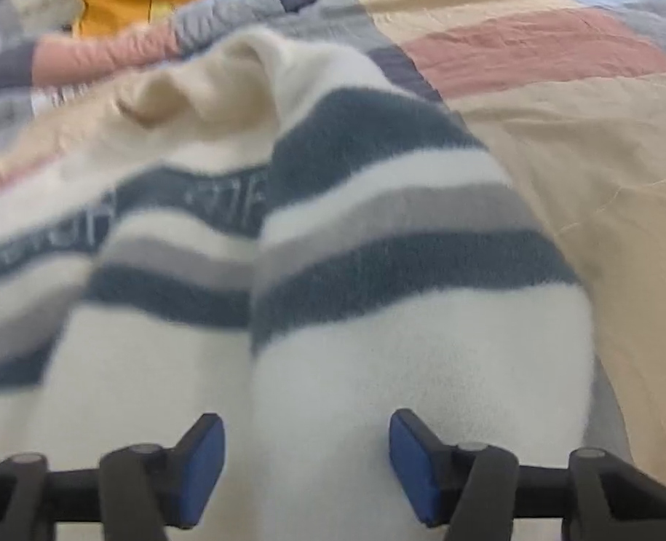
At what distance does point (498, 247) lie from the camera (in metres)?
0.212

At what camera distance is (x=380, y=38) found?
0.597 m

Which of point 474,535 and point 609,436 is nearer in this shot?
point 474,535

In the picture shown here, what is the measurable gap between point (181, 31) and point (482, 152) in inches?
25.36

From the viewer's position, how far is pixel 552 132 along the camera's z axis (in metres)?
0.342

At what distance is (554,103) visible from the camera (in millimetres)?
387

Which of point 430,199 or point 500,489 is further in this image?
point 430,199

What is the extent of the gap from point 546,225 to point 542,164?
6.2 cm

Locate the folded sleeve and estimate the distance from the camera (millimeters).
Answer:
(407,297), 194 millimeters

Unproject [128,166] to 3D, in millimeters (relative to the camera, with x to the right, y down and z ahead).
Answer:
(-192, -100, 478)

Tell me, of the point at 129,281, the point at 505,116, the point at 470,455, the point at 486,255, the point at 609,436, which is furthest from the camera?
the point at 505,116

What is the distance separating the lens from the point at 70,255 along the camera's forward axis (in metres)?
0.322

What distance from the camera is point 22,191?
1.644ft

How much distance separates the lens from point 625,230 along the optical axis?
253mm

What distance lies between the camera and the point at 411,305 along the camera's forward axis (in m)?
0.191

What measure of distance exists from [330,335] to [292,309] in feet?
0.072

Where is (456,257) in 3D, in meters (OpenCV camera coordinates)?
(0.048, -0.005, 0.206)
